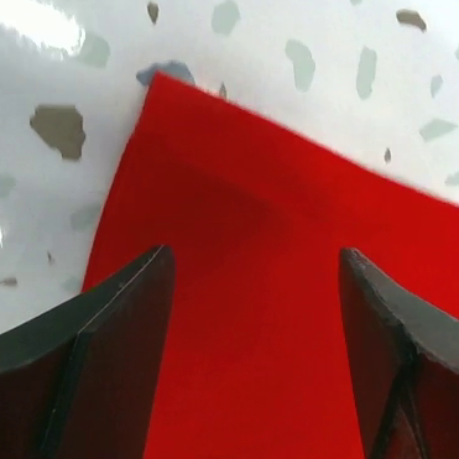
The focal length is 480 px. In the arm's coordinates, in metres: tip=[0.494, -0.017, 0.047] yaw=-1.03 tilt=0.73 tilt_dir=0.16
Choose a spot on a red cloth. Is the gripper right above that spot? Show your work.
Red cloth: pixel (255, 207)
Where the gripper would land: (230, 228)
Error right in the picture: about 0.009 m
Error up in the picture: about 0.007 m
Picture right, in the arm's axes = (cos(yaw), sin(yaw)) = (cos(-1.03), sin(-1.03)) = (0.515, -0.857)
Picture up, in the arm's axes = (-sin(yaw), cos(yaw)) = (0.857, 0.515)
Move = error right * picture right + error up * picture up = 0.009 * (0.515, -0.857) + 0.007 * (0.857, 0.515) = (0.011, -0.004) m
Target = tip + move = (0.494, -0.017) + (0.011, -0.004) = (0.505, -0.021) m
Length of the move = sqrt(0.011^2 + (-0.004)^2) = 0.012 m
Lined up (within 0.02 m)? 0.012 < 0.02, so yes
